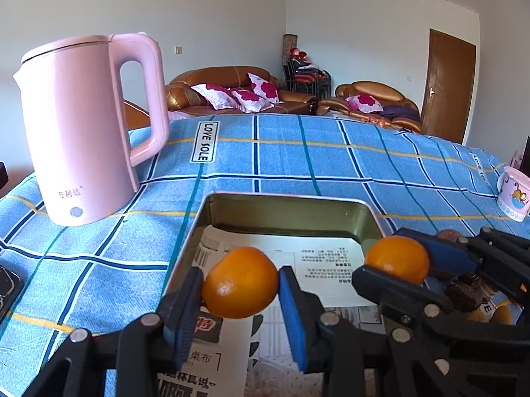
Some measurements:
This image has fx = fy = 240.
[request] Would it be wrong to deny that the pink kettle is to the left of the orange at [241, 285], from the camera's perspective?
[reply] yes
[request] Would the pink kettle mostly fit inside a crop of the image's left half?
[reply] yes
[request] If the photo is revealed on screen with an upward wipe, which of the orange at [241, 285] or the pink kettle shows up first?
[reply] the orange
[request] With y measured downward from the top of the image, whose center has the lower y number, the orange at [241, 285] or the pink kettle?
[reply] the pink kettle
